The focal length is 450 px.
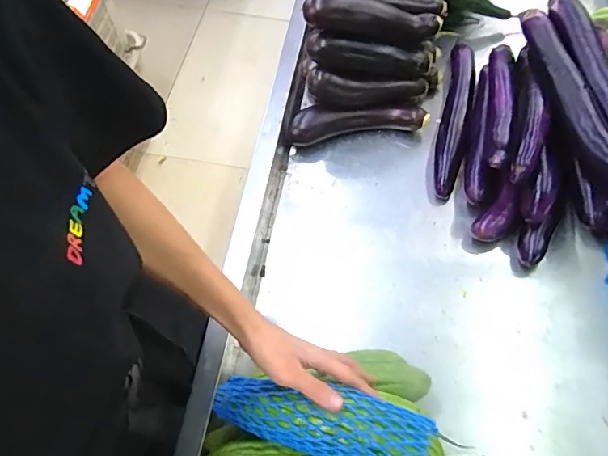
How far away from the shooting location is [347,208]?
2.528 feet

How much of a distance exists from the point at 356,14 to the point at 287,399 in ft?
1.84

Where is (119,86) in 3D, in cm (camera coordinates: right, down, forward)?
(-14.4, -11.1, 35.9)

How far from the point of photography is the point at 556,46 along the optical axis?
67.4 cm

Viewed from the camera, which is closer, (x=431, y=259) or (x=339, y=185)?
(x=431, y=259)

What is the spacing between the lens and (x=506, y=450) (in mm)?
568

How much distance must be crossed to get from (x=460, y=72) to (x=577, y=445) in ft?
2.02

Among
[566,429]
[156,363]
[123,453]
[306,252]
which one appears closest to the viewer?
[123,453]

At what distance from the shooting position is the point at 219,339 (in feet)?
2.02

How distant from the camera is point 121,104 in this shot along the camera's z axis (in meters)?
0.37

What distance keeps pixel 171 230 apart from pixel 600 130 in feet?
1.87

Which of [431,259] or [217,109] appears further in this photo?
[217,109]

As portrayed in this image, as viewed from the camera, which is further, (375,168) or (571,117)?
(375,168)

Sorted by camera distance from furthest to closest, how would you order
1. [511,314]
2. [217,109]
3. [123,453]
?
[217,109] → [511,314] → [123,453]

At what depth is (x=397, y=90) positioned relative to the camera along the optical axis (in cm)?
78.8

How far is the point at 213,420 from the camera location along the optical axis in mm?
578

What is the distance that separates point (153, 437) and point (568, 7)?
0.84 metres

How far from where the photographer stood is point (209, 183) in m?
1.78

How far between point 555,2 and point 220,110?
144.5 cm

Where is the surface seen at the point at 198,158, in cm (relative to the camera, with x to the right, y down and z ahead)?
(-41.7, -27.8, 181.4)

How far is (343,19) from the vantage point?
69.3 centimetres

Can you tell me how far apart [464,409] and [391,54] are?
0.56 meters

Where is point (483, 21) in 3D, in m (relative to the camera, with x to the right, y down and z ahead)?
(0.370, -0.425, 0.911)
